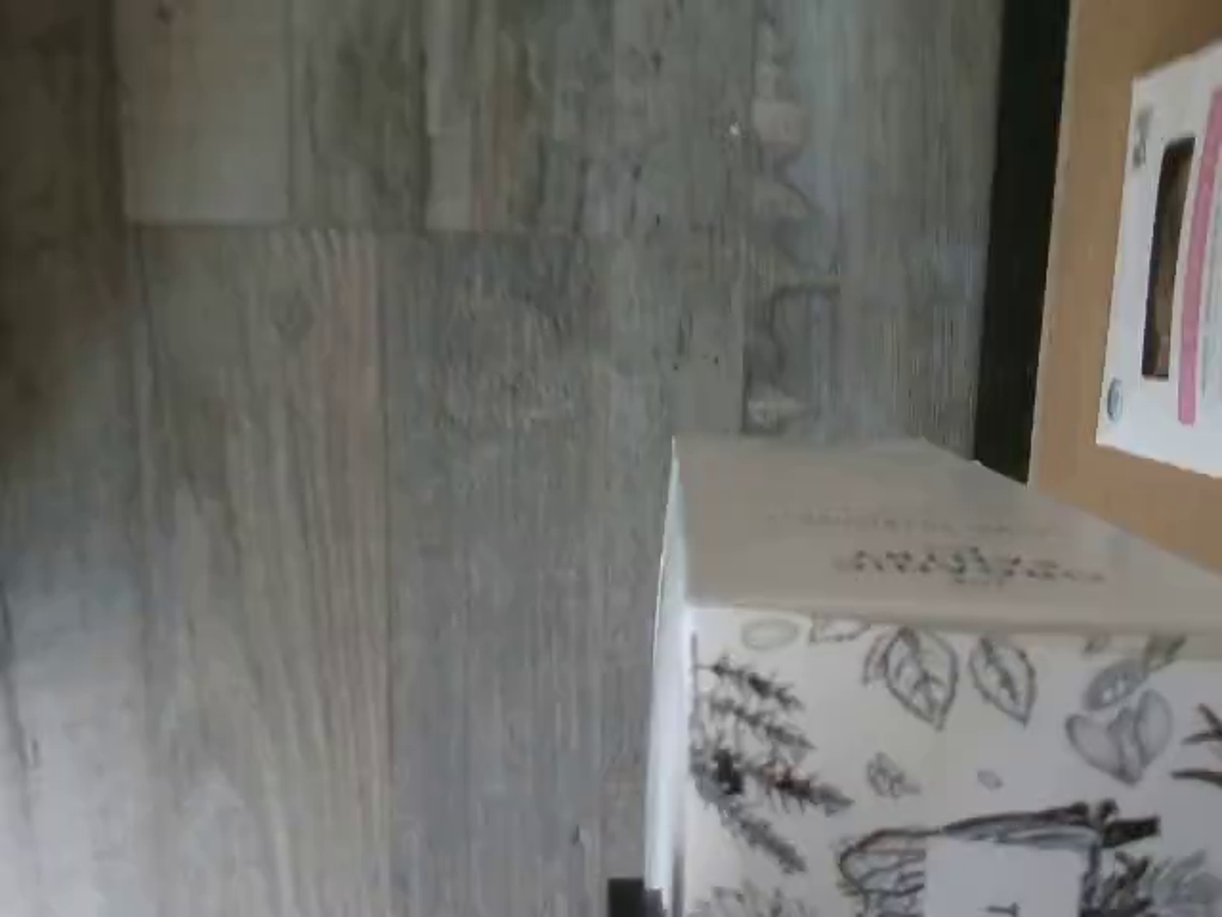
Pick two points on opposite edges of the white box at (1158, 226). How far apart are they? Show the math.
Real size ≈ 12.0 cm
Endpoints: (1158, 71), (1158, 459)
Size in pixels = 459 − 71 = 388 px
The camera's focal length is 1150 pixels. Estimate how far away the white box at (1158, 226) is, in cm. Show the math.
Depth = focal length × real size / size in pixels = 1150 × 12.0 / 388 = 35.6 cm
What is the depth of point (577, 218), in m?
0.446
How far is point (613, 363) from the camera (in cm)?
45.5
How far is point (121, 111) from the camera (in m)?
0.433
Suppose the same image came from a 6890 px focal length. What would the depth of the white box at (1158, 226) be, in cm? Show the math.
Depth = focal length × real size / size in pixels = 6890 × 12.0 / 388 = 213.1 cm
